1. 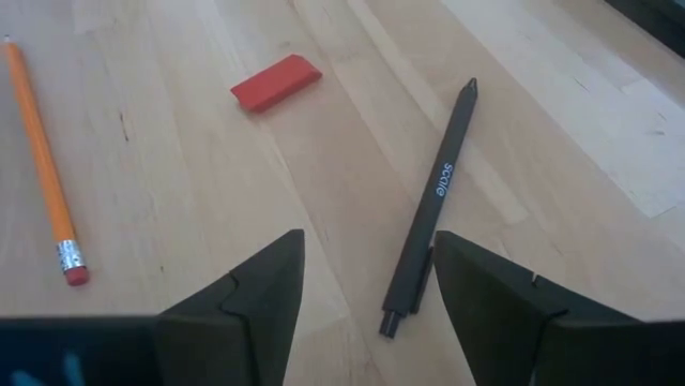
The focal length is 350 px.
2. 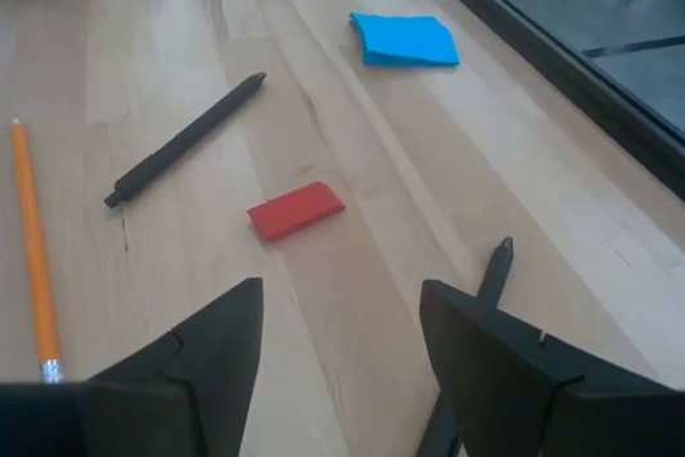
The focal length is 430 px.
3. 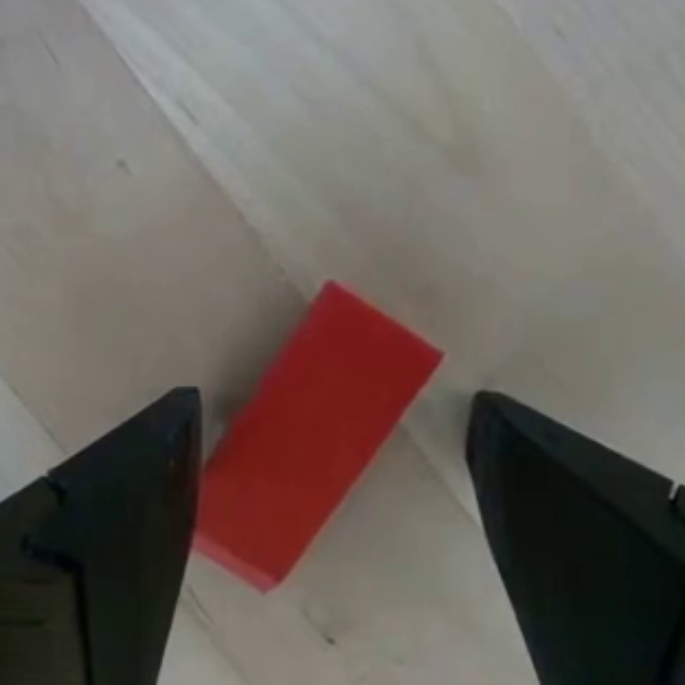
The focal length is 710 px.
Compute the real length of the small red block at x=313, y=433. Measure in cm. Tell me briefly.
Estimated 4.6 centimetres.
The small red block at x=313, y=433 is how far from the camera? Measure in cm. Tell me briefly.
I'd estimate 10.4 centimetres.
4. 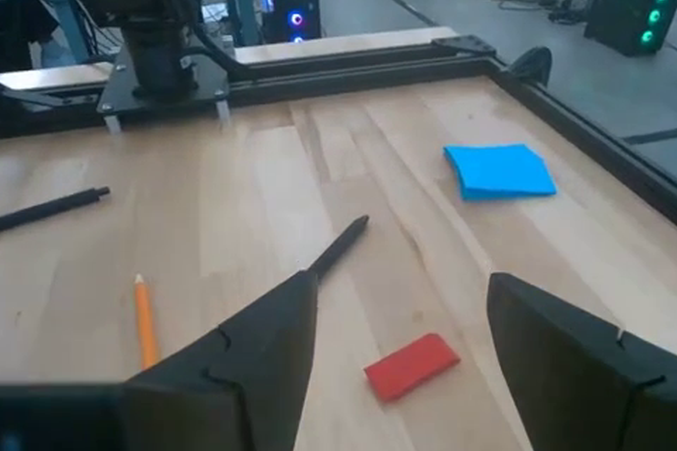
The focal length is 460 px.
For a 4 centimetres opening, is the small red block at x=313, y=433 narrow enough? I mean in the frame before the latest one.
yes
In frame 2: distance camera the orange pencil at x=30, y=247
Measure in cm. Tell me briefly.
That's 20.0 centimetres.
